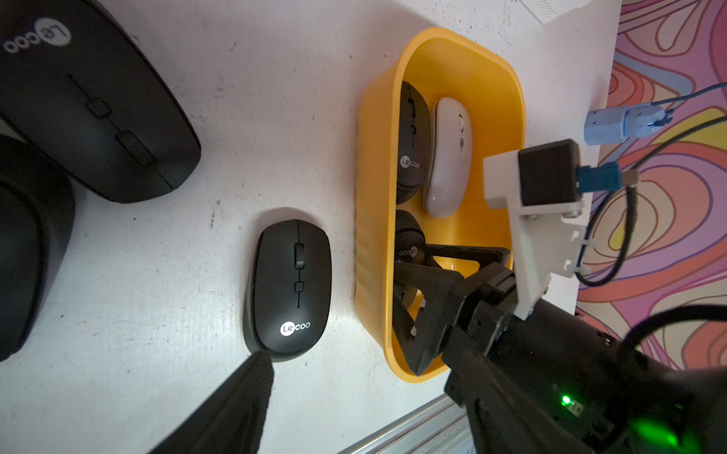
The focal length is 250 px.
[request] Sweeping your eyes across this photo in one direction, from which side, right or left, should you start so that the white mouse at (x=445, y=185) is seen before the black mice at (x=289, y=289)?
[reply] right
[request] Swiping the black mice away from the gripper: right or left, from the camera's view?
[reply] left
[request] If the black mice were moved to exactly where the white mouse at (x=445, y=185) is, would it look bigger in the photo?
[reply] no
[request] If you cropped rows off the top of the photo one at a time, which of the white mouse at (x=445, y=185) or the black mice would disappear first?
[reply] the white mouse
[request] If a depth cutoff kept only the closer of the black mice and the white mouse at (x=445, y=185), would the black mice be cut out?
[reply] no
